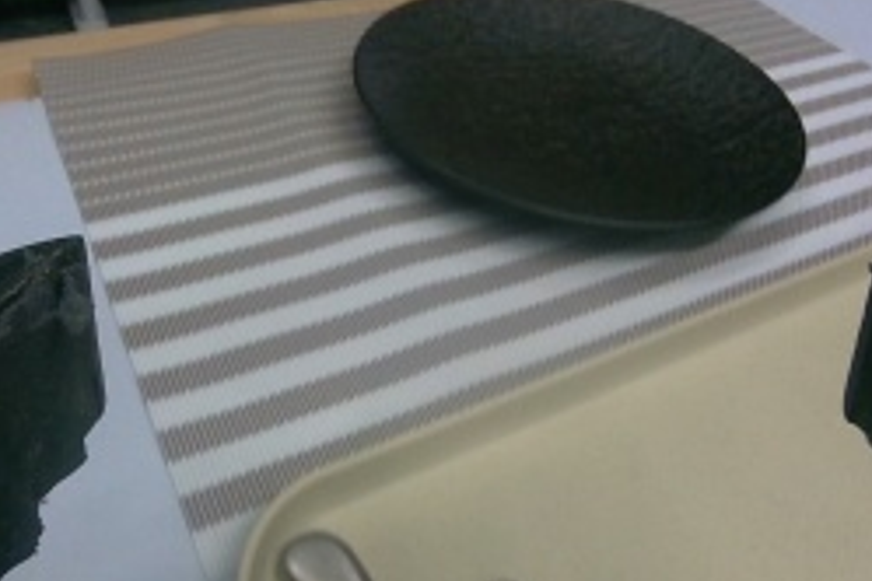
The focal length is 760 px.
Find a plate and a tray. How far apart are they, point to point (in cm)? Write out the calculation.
Plate: pixel (579, 106), depth ≈ 37.1 cm
Tray: pixel (716, 491), depth ≈ 22.4 cm
Gap across the image ≈ 14.0 cm
Depth gap = 37.1 − 22.4 = 14.7 cm
Straight-line distance = √(gap across the image² + depth gap²) = √(14.0² + 14.7²) = 20.3 cm
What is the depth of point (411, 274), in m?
0.283
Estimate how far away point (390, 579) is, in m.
0.195
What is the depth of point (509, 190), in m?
0.294
